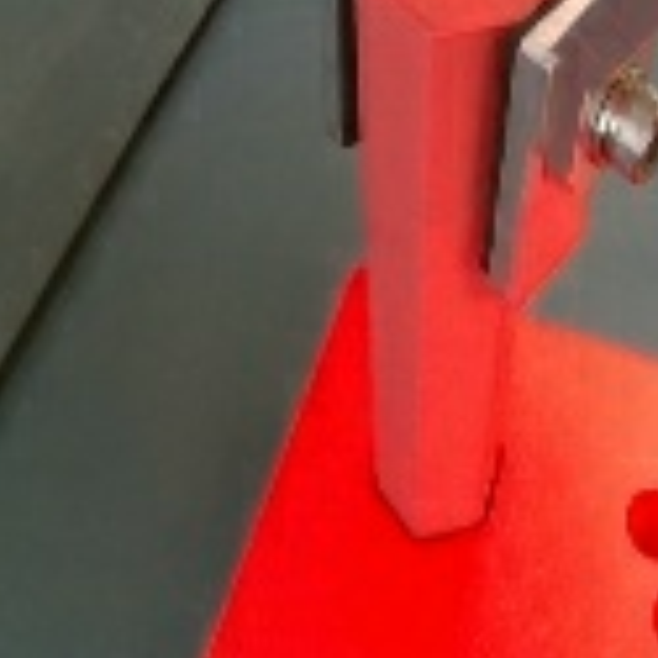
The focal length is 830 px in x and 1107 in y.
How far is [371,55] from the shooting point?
0.407 ft

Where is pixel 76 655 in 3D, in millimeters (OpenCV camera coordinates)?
(-76, 74, 254)

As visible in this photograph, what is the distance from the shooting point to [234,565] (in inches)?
10.32

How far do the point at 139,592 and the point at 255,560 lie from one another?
0.224ft

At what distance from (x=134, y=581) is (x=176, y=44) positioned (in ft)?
0.617

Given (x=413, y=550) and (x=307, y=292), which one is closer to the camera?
(x=413, y=550)

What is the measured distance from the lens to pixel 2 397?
0.300 m

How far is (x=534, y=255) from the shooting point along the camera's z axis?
0.130m

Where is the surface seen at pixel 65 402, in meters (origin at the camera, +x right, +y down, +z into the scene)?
(-0.092, 0.019, 0.297)

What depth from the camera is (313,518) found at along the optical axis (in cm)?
21.3

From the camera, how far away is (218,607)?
25.7 cm

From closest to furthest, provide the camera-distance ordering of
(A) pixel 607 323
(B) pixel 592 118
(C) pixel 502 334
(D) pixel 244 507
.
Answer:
(B) pixel 592 118 → (C) pixel 502 334 → (D) pixel 244 507 → (A) pixel 607 323

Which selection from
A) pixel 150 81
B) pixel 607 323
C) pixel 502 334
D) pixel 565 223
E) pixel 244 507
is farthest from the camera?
pixel 150 81

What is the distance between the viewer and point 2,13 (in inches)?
12.54

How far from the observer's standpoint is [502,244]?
12.7 centimetres

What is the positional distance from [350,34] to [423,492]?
85 mm

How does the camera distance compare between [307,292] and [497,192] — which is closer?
[497,192]

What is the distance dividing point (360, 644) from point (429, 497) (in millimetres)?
32

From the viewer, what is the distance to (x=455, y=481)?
18.7cm

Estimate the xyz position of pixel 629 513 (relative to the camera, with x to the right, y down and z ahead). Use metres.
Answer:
(0.078, 0.036, 0.209)

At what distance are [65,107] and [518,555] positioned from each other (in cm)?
22.3

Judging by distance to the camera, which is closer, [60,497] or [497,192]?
[497,192]

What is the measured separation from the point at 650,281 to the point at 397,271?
0.613 feet
